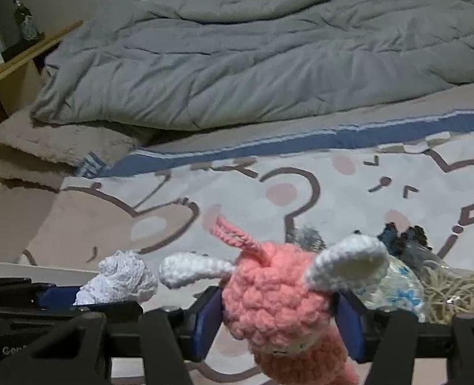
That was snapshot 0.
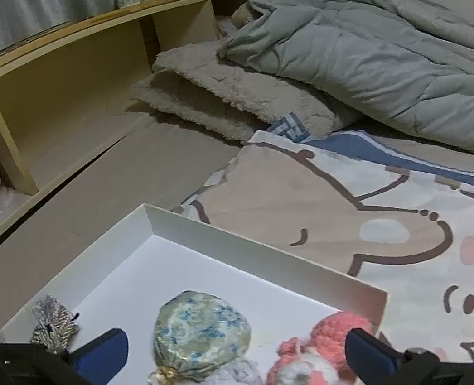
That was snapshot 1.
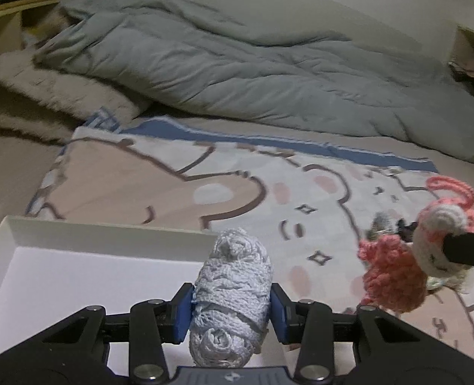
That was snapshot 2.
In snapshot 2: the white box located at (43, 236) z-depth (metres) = 0.283
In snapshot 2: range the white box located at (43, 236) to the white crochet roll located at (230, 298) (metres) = 0.277
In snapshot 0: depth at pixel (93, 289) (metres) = 0.231
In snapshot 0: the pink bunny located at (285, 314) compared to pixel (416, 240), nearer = pink bunny located at (285, 314)
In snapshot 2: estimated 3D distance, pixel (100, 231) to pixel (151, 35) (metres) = 0.546
